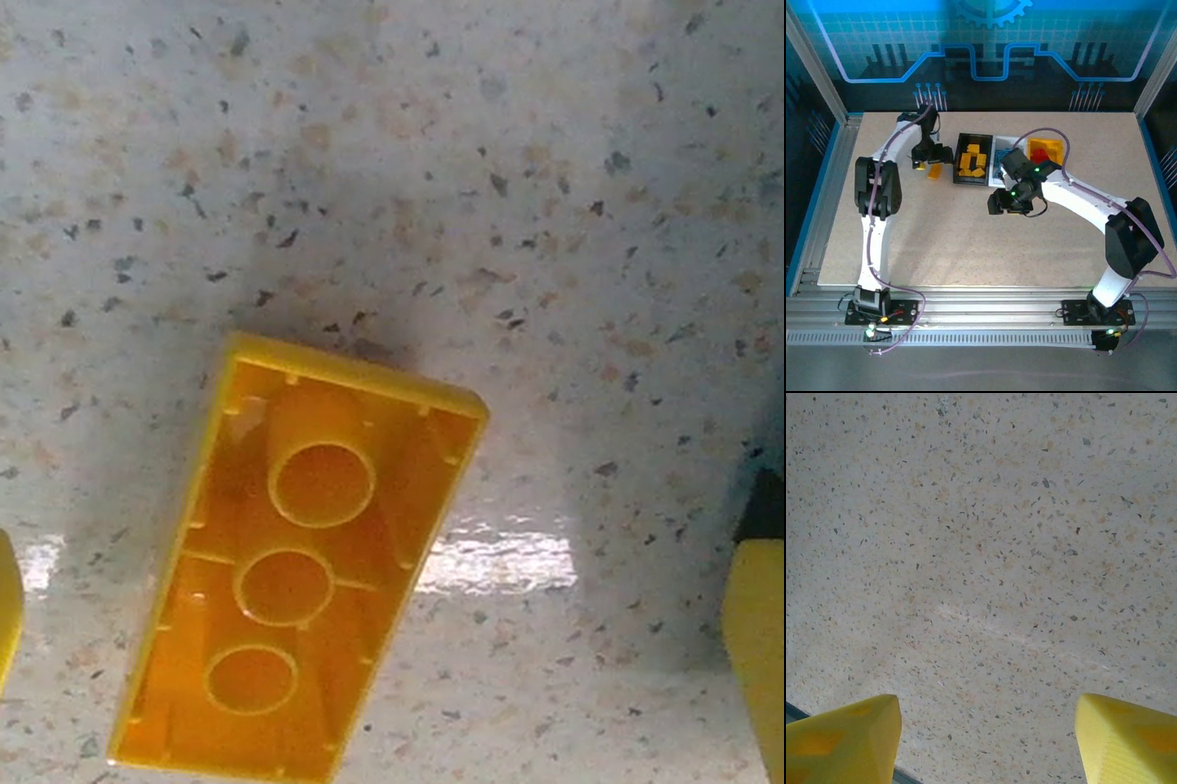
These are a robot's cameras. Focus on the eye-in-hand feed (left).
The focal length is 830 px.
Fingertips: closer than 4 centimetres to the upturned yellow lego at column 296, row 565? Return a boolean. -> True
